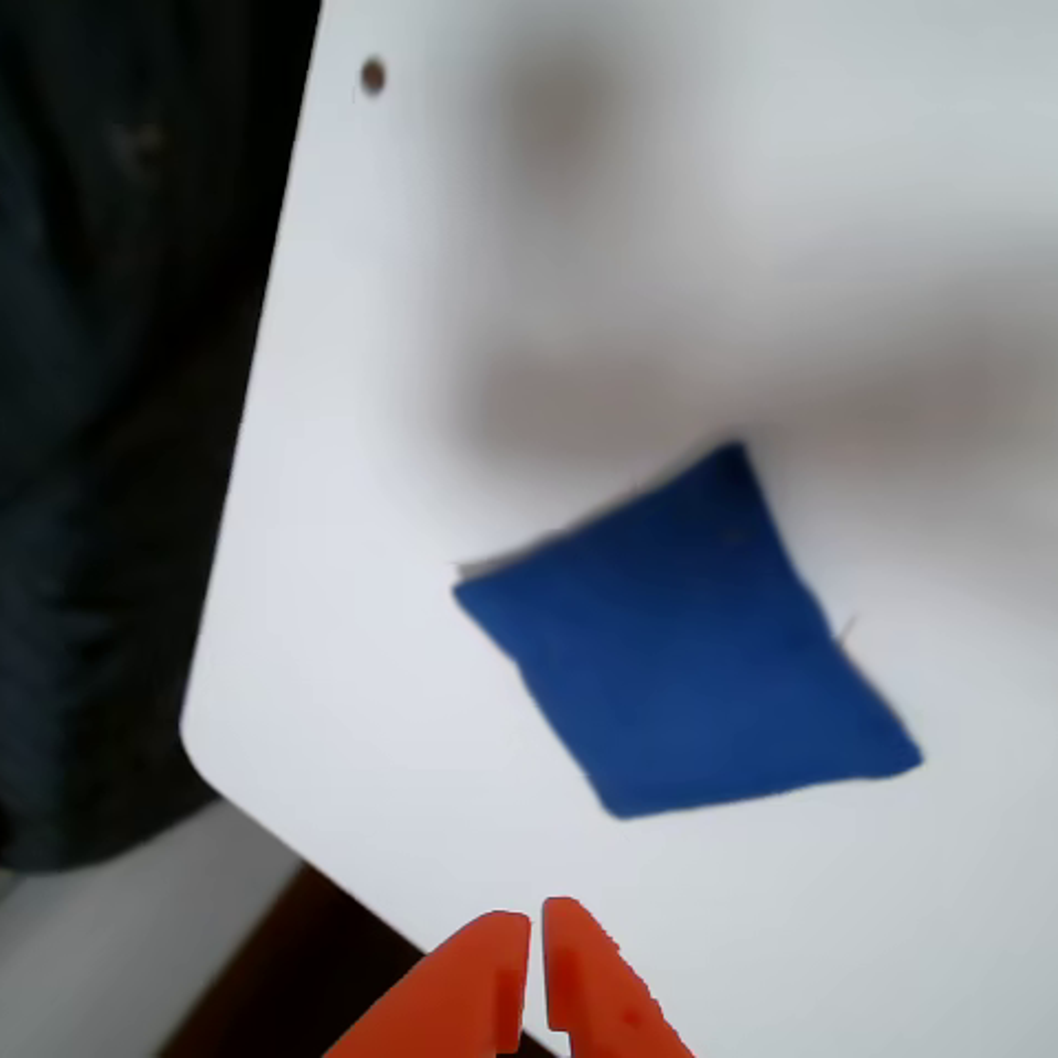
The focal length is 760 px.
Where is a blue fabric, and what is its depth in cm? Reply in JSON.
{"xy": [664, 633], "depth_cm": 24.6}
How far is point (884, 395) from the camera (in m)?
0.192
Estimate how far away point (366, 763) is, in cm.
34.2
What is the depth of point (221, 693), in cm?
37.4
